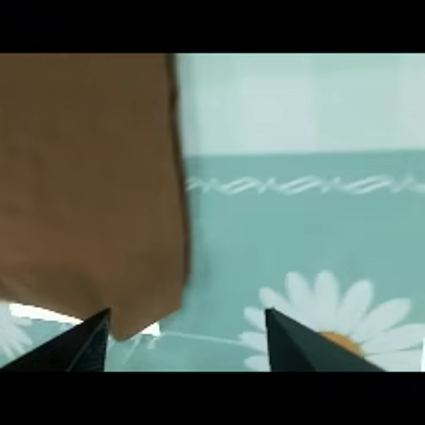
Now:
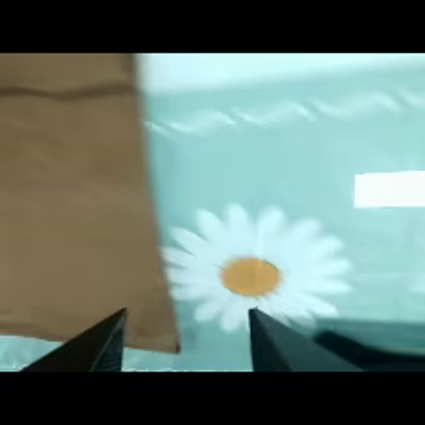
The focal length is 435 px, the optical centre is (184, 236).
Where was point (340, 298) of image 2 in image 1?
out of view
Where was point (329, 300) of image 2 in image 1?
out of view
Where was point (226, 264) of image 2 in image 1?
hidden
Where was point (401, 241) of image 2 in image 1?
out of view
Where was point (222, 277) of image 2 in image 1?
hidden
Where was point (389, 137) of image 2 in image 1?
out of view
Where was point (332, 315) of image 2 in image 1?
out of view
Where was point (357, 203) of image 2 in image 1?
out of view
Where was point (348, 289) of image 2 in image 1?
out of view
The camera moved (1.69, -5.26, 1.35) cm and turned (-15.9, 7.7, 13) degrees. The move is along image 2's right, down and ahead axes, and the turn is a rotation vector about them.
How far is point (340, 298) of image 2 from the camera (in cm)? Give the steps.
Same point in image 1: out of view, so can't triangulate
Depth ≈ 31.1 cm
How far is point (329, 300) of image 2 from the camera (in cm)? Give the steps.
Same point in image 1: out of view, so can't triangulate
Depth ≈ 31.5 cm
